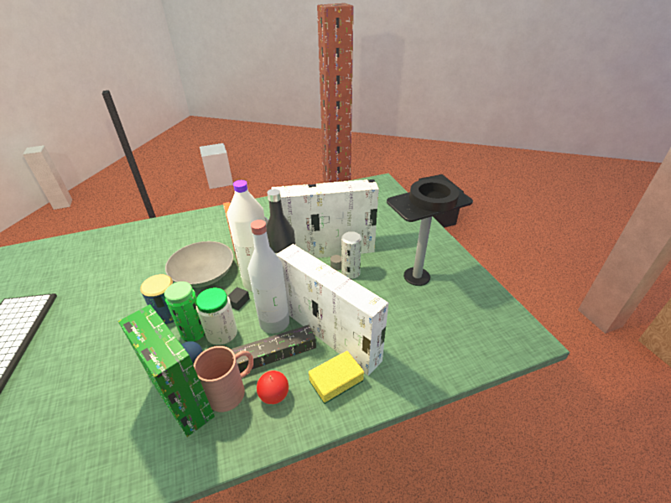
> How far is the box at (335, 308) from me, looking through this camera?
approximately 804 mm
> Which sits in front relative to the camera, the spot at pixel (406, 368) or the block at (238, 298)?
the spot at pixel (406, 368)
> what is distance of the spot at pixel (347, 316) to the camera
approximately 785 mm
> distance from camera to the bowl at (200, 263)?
approximately 1140 mm
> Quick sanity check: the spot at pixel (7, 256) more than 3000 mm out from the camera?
no
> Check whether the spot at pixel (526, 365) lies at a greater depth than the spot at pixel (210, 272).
no
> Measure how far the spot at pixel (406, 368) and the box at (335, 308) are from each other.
approximately 222 mm
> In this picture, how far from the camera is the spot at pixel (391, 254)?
approximately 1171 mm
